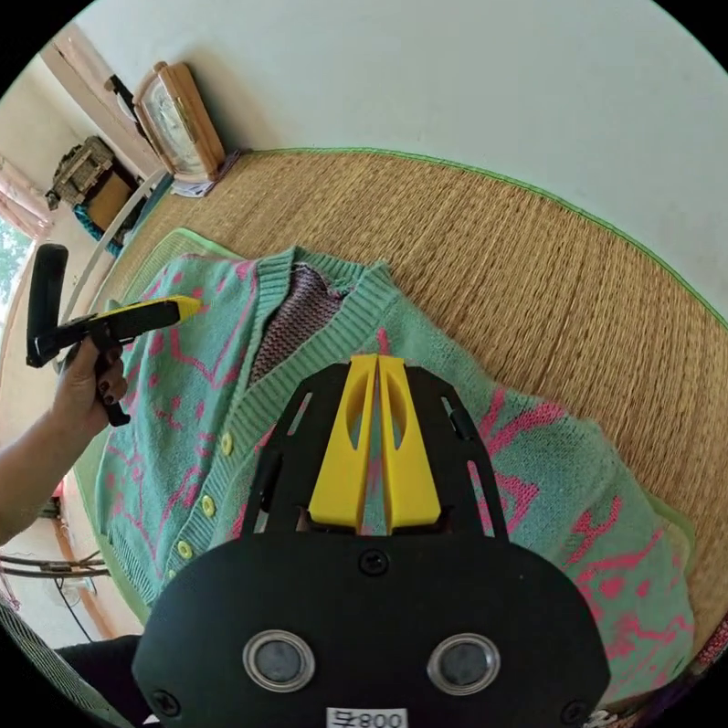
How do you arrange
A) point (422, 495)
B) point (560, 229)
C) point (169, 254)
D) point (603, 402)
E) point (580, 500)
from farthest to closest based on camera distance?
point (169, 254) > point (560, 229) > point (603, 402) > point (580, 500) > point (422, 495)

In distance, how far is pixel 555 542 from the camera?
112 mm

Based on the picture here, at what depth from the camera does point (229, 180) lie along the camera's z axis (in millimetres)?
412

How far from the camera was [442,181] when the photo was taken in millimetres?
250

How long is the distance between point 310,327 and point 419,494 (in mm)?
198

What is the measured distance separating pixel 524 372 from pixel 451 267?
115 mm

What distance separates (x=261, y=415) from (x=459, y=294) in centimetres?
19.9

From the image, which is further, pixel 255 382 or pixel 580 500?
pixel 255 382

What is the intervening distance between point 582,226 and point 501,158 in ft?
0.385

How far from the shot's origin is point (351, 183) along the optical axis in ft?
0.955

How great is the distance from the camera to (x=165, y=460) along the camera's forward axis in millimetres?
241

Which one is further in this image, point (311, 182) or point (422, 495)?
point (311, 182)

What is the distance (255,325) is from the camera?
25.4 cm

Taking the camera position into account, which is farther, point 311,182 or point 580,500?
point 311,182

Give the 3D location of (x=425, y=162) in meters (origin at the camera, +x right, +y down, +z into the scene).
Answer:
(0.076, -0.260, 0.265)

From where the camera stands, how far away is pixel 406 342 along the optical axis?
0.642 feet

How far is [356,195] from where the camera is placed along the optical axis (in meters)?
0.283

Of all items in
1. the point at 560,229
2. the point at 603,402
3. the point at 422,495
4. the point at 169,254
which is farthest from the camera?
the point at 169,254

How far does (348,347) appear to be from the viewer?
213 millimetres

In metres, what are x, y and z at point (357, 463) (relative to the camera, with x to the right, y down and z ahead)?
(-0.002, 0.029, 0.071)

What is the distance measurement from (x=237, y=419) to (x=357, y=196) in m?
0.285

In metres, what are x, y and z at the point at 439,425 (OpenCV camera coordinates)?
(0.025, 0.020, 0.082)

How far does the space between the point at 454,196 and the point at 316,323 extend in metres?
0.207
